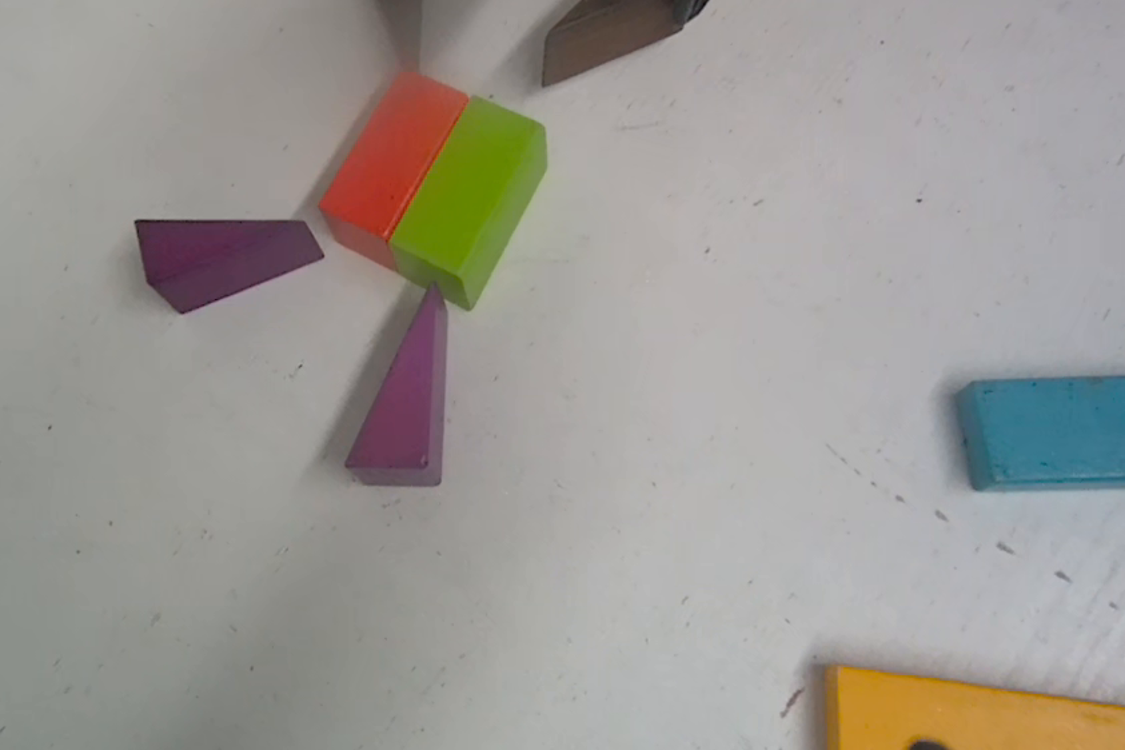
The distance from the camera to the green brick at (454,232) is 30.1 centimetres.
Measured across, the green brick at (454,232) comes to 3.5 centimetres.
A ruler laid along the green brick at (454,232) would read about 6.3 centimetres.
